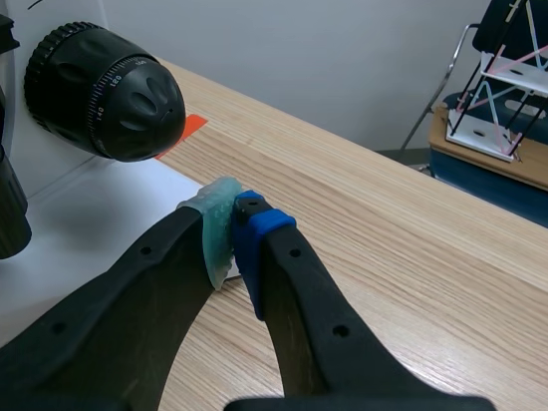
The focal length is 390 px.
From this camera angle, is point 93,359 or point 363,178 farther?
point 363,178

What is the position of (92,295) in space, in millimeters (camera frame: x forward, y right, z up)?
(72, -34, -17)

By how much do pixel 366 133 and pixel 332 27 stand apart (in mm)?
392

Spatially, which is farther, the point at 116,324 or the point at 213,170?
the point at 213,170

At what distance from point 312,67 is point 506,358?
3.508ft

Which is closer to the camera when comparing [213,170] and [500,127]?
[213,170]

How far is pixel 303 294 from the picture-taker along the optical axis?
7.6 cm

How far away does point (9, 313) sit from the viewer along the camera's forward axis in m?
0.182

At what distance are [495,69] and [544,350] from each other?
743 mm

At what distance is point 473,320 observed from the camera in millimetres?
266

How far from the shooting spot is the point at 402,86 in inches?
47.63

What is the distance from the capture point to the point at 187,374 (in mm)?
219

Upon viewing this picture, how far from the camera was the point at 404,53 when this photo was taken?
3.722 feet

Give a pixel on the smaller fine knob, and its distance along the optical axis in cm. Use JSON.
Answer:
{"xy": [149, 98], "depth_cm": 16.0}

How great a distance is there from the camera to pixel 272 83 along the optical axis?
1222 mm

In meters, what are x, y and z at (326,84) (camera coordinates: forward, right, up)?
(1.230, 0.165, 0.384)

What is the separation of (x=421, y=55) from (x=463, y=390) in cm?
110.0

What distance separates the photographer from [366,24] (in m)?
1.080
